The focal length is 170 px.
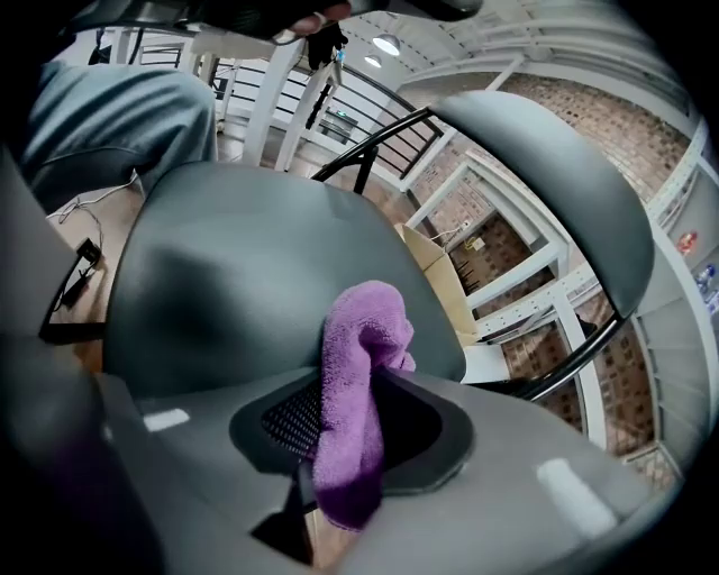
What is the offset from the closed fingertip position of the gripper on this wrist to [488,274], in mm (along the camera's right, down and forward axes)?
(1018, -125, 1000)

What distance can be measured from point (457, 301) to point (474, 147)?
195.5 centimetres

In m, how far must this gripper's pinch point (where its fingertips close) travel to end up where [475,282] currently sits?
1.430

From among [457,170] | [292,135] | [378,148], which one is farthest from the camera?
[457,170]

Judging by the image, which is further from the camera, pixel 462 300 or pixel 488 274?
pixel 488 274

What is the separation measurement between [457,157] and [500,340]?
6.520 ft

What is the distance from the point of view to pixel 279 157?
0.818m

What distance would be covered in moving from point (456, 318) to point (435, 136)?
242.5 cm

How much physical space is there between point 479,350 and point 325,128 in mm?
2635

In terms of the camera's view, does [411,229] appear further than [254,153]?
Yes

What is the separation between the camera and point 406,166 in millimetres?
2099

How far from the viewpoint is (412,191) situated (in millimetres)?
2188

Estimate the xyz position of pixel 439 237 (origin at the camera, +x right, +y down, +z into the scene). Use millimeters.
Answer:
(852, -472, 1589)

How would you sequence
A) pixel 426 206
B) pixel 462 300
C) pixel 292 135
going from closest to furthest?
pixel 462 300 < pixel 292 135 < pixel 426 206

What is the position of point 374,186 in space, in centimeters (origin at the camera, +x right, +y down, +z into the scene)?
(20.6, -106.8, 171.3)

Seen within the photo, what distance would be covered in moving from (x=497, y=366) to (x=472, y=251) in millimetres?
932

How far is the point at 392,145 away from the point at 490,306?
2258 millimetres

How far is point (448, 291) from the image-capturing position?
67.1 centimetres

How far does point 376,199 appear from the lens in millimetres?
1519

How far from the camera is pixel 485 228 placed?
1.176 metres

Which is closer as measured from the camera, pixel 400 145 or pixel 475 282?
pixel 475 282

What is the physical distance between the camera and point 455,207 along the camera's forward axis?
149.7 cm

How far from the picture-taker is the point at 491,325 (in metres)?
0.514

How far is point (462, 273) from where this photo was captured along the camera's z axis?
4.239 feet

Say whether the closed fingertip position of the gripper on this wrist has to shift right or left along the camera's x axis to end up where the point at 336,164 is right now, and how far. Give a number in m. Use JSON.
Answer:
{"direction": "left", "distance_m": 0.030}

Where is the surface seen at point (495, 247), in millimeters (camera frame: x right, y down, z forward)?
(1089, -283, 1086)
